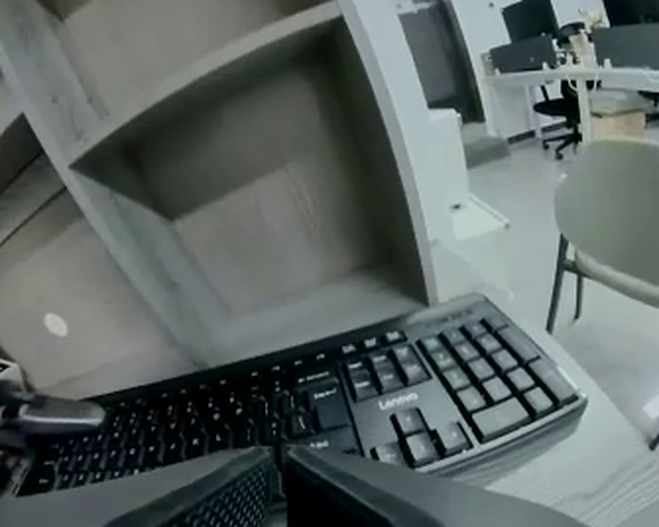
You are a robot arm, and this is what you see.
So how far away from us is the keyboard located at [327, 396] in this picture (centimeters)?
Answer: about 21.1cm
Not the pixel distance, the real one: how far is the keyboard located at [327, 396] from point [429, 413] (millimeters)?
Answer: about 75mm
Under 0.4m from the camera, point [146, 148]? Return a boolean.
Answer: true
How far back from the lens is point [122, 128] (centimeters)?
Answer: about 18.3cm
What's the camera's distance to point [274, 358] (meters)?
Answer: about 0.257m
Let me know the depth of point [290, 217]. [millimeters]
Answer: about 348mm
